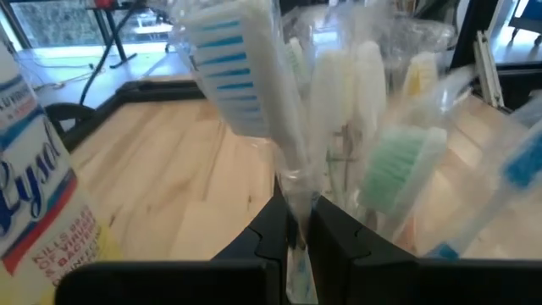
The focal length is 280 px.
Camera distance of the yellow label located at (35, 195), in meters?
0.157 meters

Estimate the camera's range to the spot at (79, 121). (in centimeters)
49.3 centimeters

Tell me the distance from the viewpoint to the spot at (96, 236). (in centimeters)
20.8 centimeters

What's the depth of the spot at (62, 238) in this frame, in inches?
6.9 inches

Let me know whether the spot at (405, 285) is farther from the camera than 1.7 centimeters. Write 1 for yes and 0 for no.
1

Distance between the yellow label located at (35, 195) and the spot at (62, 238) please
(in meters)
0.036 meters

